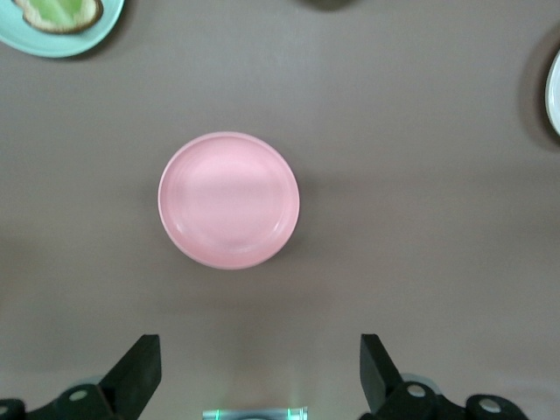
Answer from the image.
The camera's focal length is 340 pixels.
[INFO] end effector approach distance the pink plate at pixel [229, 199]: 0.336m.
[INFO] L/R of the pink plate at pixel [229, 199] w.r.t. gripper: Left.
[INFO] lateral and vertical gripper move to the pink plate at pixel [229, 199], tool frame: Left: 0.067m / up: 0.053m.
